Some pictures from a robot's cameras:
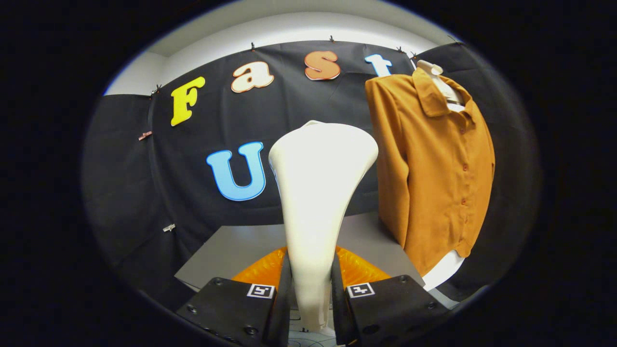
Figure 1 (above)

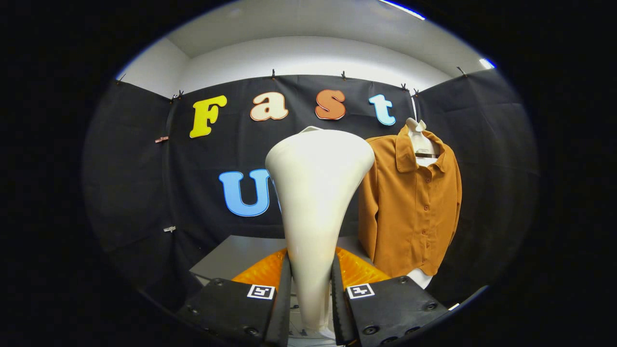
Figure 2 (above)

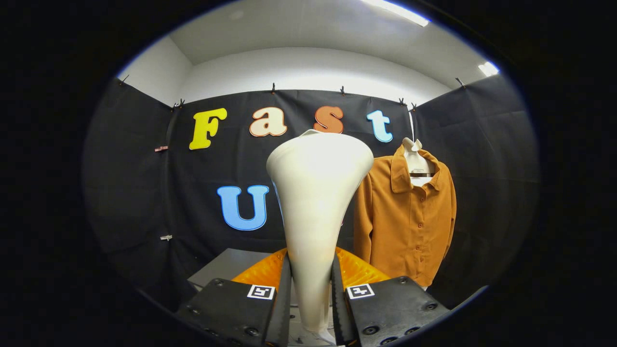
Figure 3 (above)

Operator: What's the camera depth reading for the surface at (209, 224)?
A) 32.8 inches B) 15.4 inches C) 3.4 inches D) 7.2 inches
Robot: A
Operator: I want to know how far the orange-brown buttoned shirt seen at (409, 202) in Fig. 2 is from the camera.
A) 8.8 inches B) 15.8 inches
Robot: B
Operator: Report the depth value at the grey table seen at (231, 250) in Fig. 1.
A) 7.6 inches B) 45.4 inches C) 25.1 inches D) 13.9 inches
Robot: D
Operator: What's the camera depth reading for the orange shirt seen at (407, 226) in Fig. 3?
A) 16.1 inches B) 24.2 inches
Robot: A
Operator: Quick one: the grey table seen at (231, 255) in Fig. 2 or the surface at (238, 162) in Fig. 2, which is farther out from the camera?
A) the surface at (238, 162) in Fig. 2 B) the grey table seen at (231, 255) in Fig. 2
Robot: A
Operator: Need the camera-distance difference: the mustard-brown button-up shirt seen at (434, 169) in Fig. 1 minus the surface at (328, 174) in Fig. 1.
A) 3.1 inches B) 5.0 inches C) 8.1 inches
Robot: B
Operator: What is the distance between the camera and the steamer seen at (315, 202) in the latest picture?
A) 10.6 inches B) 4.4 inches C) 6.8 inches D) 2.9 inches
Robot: B
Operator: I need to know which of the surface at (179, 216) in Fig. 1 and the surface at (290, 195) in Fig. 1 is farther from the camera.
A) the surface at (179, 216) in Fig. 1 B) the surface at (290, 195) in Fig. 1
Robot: A
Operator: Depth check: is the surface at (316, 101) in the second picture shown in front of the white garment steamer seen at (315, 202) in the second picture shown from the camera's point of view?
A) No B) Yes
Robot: A
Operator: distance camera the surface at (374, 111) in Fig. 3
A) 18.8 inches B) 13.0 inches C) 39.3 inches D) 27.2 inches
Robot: C
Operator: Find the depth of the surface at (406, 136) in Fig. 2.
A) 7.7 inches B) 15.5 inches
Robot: B
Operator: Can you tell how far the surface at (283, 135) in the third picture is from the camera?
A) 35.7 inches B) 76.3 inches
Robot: A
